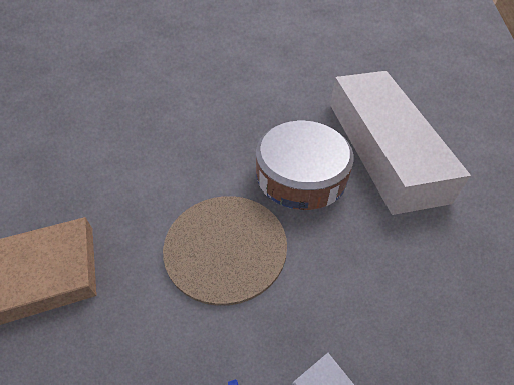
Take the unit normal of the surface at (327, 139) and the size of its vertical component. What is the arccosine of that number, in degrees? 0
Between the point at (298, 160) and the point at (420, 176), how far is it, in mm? 98
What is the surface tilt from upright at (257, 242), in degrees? 90
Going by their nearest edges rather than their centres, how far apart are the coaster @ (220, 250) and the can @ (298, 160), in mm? 9
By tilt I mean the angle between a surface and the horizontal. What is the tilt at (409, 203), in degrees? 90
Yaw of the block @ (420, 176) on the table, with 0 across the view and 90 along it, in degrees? 78
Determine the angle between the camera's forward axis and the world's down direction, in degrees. 40
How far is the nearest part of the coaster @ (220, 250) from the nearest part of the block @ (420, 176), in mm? 95
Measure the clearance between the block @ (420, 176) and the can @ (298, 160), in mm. 21
